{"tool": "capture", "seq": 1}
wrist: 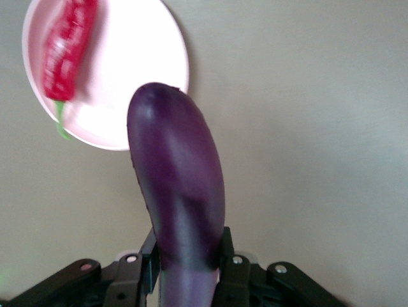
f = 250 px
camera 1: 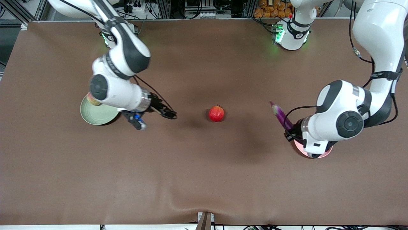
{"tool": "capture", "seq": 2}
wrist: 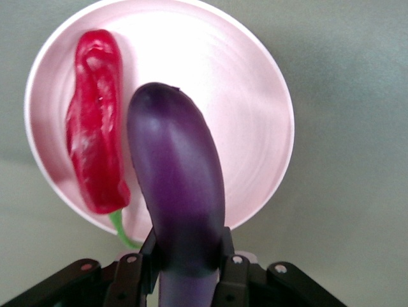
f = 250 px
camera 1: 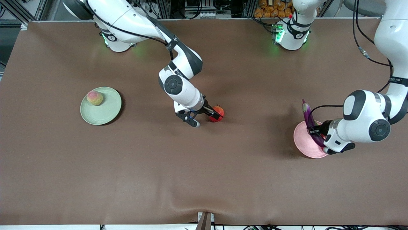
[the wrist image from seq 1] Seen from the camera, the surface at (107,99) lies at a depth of 31.9cm.
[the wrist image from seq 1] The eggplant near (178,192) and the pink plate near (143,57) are 23.4cm apart.
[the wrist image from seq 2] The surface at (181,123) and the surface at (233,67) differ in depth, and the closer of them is the surface at (181,123).
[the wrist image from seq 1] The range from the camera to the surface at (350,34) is 26.2cm.
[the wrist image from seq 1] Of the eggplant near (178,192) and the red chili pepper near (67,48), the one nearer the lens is the eggplant.
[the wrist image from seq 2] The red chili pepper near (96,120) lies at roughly 16.8cm from the camera.
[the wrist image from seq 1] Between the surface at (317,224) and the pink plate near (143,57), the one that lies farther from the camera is the surface at (317,224).
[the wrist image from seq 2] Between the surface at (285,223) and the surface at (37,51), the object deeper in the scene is the surface at (285,223).
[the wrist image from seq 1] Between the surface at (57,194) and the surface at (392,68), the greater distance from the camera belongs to the surface at (57,194).
